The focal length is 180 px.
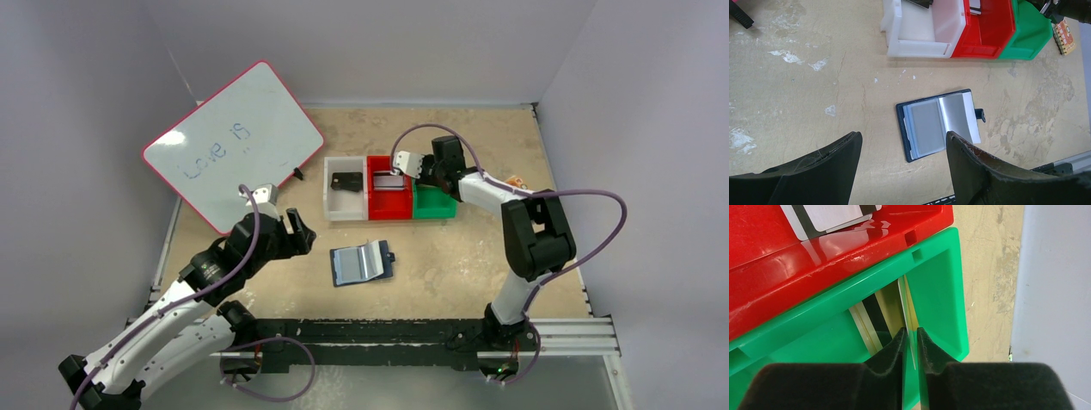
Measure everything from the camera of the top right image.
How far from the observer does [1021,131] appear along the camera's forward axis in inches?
17.77

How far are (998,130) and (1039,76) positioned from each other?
21.4cm

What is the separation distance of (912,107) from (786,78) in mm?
192

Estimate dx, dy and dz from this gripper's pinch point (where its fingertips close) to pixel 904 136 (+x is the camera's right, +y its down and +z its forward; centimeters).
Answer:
(-0.7, 3.0, 16.5)

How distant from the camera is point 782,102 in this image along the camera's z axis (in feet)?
0.81

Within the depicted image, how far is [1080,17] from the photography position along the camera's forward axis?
291 mm

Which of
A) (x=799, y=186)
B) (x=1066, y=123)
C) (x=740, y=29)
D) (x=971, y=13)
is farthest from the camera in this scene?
(x=1066, y=123)

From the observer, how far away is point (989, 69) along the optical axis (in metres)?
0.42

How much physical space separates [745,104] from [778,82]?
46 millimetres

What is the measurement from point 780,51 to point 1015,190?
0.31 metres

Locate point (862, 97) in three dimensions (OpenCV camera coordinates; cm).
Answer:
(-8.1, -1.1, 29.4)

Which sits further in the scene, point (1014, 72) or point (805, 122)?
point (1014, 72)

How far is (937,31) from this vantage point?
0.35 m

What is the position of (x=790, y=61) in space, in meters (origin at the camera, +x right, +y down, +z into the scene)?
(-0.172, -0.060, 0.255)

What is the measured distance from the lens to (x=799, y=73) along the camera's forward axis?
259mm

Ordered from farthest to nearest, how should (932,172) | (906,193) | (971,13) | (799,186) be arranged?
(971,13) → (932,172) → (906,193) → (799,186)

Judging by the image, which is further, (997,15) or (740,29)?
(997,15)

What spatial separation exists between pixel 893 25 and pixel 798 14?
142mm

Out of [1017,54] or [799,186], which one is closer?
[799,186]

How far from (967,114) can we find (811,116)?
25.3 cm

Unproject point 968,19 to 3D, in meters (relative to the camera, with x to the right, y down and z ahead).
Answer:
(0.089, -0.135, 0.292)

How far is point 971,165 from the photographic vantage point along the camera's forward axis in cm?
8.8

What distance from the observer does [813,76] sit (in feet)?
0.88

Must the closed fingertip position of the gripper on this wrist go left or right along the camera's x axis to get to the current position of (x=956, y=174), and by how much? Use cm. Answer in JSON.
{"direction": "right", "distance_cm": 3.5}

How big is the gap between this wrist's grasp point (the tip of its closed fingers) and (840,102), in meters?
0.17

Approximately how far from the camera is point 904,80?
1.073 ft

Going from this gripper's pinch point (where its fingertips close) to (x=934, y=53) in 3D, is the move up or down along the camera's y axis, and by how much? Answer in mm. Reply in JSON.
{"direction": "up", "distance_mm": 112}
